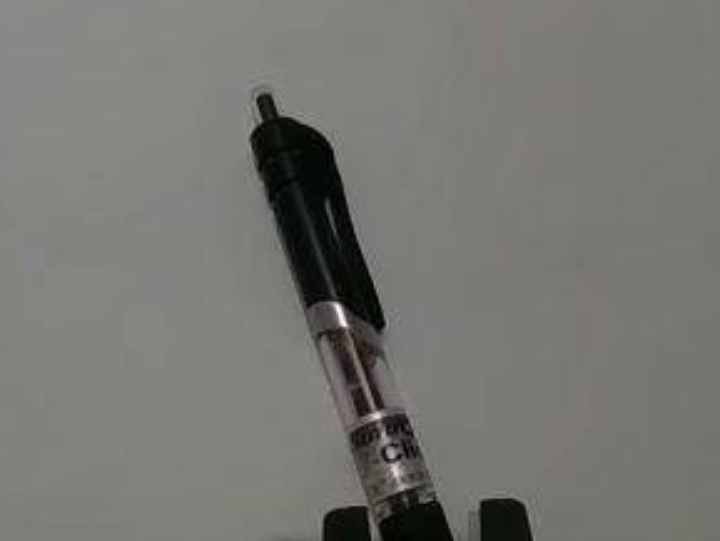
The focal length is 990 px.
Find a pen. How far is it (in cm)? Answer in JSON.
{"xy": [297, 165], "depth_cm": 20.8}
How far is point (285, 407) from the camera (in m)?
0.202
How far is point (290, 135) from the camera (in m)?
0.211
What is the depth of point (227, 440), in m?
0.199
